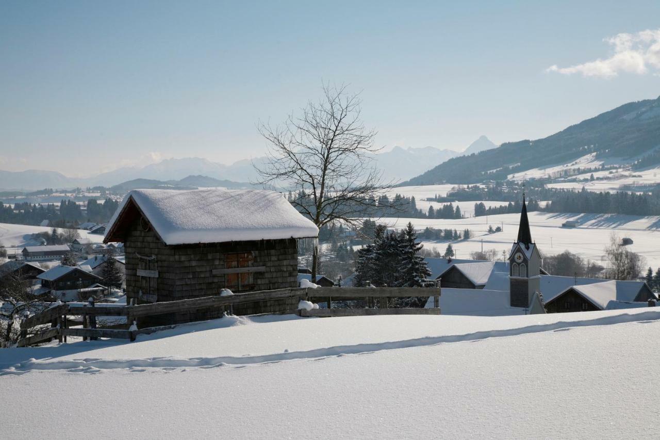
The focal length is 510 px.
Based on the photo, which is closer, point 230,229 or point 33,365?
point 33,365

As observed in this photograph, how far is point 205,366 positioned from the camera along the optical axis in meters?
8.94

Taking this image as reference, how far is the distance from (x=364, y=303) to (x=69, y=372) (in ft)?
93.1

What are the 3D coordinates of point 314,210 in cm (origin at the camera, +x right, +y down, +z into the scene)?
(-77, -45, 2483)

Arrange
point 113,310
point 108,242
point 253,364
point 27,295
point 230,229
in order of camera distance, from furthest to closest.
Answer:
point 27,295 → point 108,242 → point 230,229 → point 113,310 → point 253,364

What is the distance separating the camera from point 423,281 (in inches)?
1906

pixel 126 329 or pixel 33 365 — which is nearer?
pixel 33 365

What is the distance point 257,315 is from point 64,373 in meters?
5.83

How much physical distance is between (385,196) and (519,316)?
34.8 feet

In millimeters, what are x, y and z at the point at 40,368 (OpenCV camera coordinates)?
(-5284, 2715, 9328)

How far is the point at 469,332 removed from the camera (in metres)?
10.3

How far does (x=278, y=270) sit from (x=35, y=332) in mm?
6986

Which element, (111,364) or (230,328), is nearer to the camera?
(111,364)

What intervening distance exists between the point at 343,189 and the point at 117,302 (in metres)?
36.2

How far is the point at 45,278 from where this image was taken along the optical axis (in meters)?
78.7

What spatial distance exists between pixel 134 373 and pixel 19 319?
55.0ft

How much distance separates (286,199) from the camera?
17703 millimetres

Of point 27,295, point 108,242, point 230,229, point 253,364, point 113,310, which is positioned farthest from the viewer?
point 27,295

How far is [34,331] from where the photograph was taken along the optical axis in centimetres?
1458

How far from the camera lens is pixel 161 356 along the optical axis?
378 inches

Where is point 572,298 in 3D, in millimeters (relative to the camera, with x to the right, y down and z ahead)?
(23968, 7743, 50406)

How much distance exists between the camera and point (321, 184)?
75.8 feet

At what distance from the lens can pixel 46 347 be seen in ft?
36.0
